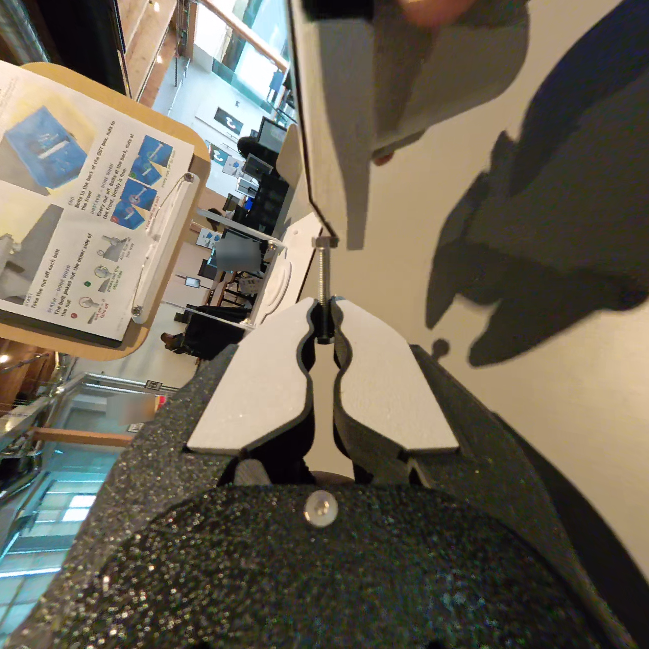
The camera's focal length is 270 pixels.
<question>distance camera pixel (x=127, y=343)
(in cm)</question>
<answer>About 35.9 cm.</answer>
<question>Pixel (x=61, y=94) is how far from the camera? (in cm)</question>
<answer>It's about 33.6 cm away.</answer>
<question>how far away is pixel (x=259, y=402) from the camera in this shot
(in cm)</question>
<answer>Estimated at 7.5 cm.</answer>
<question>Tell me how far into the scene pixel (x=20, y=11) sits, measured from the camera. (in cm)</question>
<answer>It's 172.8 cm away.</answer>
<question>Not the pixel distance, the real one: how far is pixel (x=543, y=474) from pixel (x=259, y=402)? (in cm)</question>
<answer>My estimate is 10.4 cm.</answer>
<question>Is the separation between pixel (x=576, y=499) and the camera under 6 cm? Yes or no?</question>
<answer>No</answer>
